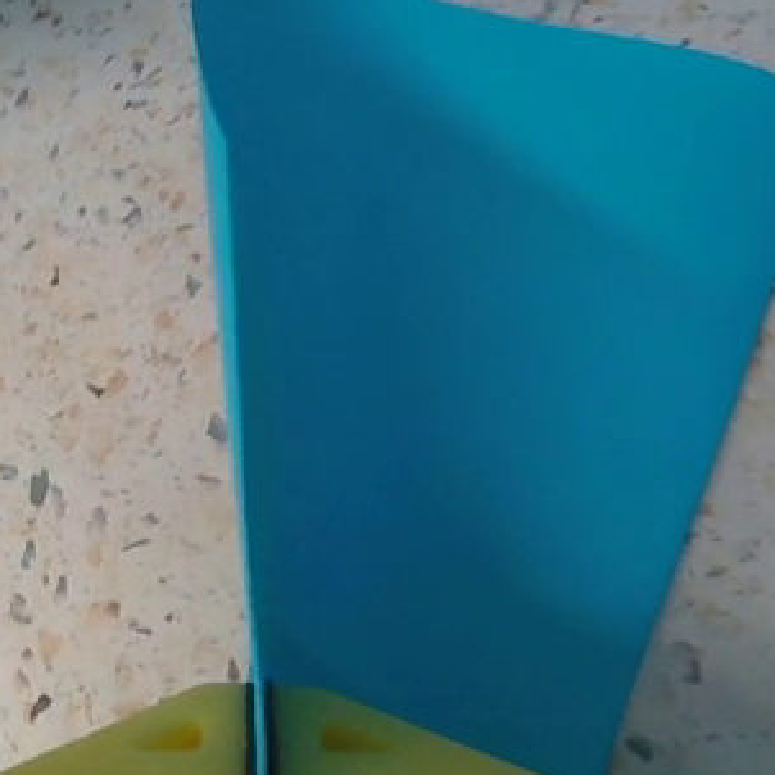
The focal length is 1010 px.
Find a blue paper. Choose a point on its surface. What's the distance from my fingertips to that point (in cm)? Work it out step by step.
Where the fingertips would meet: at (262, 740), depth ≈ 9.3 cm
Blue paper: at (504, 234), depth ≈ 13.7 cm
Forward = object depth − fingertip depth = 13.7 − 9.3 = 4.4 cm
Right of the fingertips ≈ 3.4 cm
Down from the fingertips ≈ -5.3 cm
Distance = √(forward² + right² + down²) = √(4.4² + 3.4² + (-5.3)²) = 7.7 cm
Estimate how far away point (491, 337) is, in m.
0.132
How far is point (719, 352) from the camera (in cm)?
12.3
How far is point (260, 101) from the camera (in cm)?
15.7
